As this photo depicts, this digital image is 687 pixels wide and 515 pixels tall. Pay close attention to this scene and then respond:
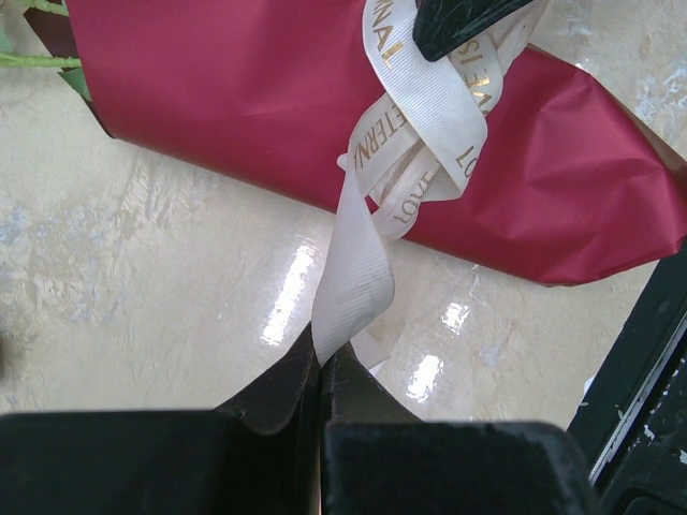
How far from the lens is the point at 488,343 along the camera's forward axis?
279 millimetres

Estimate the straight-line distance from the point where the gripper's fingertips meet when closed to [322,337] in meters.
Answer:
0.037

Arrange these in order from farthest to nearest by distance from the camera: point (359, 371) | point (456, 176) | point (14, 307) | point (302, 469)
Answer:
point (14, 307), point (456, 176), point (359, 371), point (302, 469)

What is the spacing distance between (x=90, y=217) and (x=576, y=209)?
310mm

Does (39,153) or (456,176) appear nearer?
(456,176)

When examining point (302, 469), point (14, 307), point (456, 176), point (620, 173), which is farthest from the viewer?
point (14, 307)

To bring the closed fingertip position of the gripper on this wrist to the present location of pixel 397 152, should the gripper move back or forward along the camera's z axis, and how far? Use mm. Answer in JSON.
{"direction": "forward", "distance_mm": 36}

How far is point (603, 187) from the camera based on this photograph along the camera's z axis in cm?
21.1

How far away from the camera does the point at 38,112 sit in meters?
0.284

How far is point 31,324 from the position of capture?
30.7 centimetres

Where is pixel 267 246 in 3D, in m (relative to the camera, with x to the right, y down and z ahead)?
(-0.056, -0.010, 0.283)

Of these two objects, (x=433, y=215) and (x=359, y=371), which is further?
(x=433, y=215)

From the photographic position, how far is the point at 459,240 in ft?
0.765

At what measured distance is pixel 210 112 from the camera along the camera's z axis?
0.669ft

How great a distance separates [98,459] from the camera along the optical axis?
0.031 m

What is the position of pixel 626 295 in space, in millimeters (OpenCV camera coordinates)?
(177, 22, 266)

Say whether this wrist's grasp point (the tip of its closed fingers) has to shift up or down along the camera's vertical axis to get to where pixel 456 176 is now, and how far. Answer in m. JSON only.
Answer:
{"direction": "up", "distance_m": 0.062}

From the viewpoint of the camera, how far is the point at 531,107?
202 millimetres

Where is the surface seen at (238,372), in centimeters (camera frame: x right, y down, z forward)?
(-8.0, 8.0, 29.8)

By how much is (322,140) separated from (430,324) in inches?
5.64

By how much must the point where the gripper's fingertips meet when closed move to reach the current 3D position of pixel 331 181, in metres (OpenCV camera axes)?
(-0.002, -0.066, 0.073)

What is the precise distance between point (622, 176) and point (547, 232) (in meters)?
0.043

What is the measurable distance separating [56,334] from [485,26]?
0.339 metres

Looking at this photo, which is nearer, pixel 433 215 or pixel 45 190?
pixel 433 215

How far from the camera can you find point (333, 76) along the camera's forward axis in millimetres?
189

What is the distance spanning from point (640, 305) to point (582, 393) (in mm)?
69

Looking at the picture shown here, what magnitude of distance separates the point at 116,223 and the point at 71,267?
49mm
